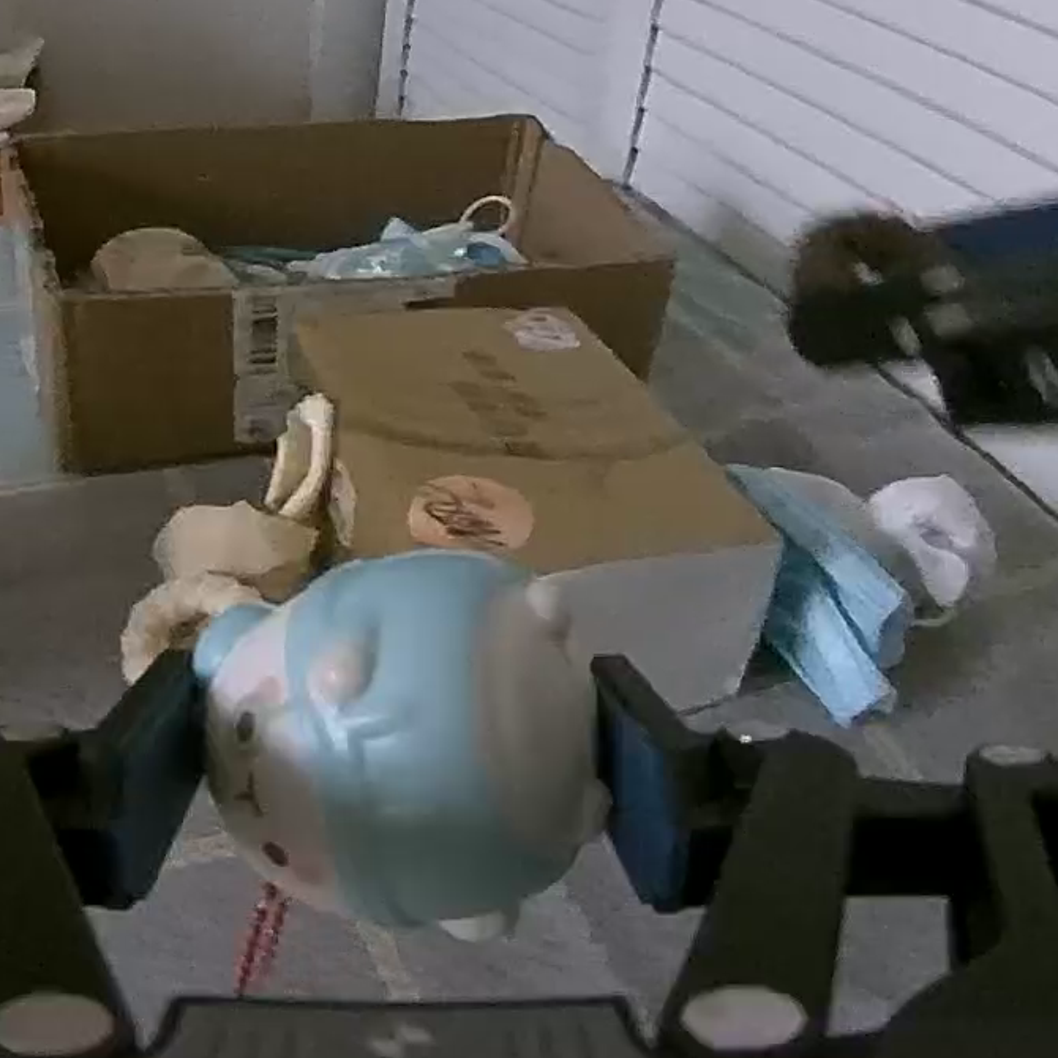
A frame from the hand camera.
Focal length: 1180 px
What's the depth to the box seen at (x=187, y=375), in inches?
14.5 inches
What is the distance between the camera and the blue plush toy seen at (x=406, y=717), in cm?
11.7 centimetres
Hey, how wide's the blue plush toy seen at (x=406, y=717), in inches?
1.7 inches
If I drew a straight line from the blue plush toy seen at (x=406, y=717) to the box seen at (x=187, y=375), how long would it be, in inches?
10.4 inches
